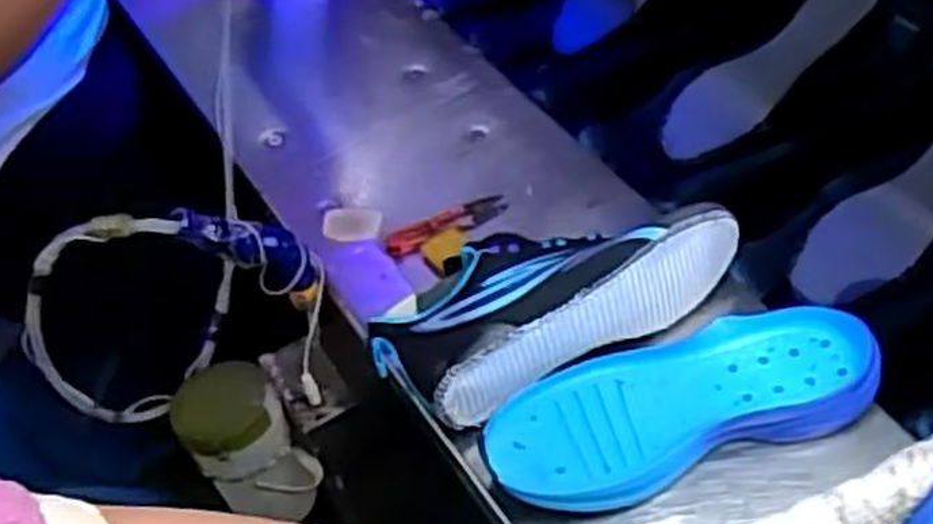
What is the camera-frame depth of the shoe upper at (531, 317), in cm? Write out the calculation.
Edge pixels: (401, 373), (720, 206)
Physical size across the line of sight: about 24.2 cm
Size in pixels = sqrt((720 - 401)^2 + (373 - 206)^2) = 360 px
Focal length: about 1000 px
Depth = focal length * physical size / size in pixels = 1000 * 24.2 / 360 = 67.2 cm
